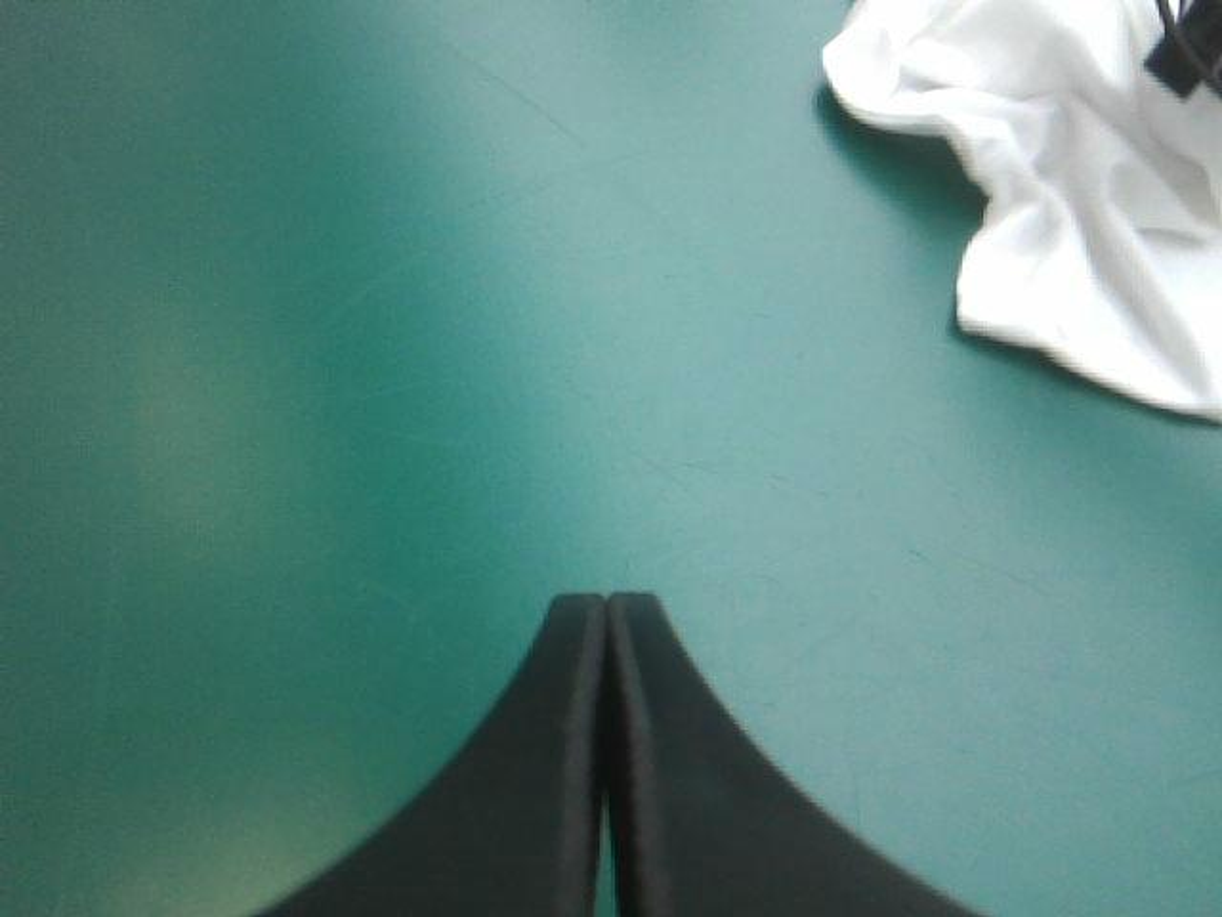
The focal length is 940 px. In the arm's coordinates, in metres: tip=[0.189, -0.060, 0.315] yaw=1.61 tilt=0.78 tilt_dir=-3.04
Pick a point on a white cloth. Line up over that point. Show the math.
White cloth: at (1093, 266)
Spot straight below the gripper: (659, 766)
Offset right in the picture ≈ 0.197 m
Offset up in the picture ≈ 0.197 m
Picture right, in the arm's axes = (cos(yaw), sin(yaw)) = (cos(1.61), sin(1.61)) = (-0.039, 0.999)
Picture up, in the arm's axes = (-sin(yaw), cos(yaw)) = (-0.999, -0.039)
Move = offset right × picture right + offset up × picture up = 0.197 × (-0.039, 0.999) + 0.197 × (-0.999, -0.039) = (-0.204, 0.189) m
Goal = tip + move = (0.189, -0.060) + (-0.204, 0.189) = (-0.015, 0.129) m
Length of the move = √((-0.204)² + 0.189²) = 0.278 m
Lined up to begin with (within 0.02 m)? 0.278 ≥ 0.02, so no
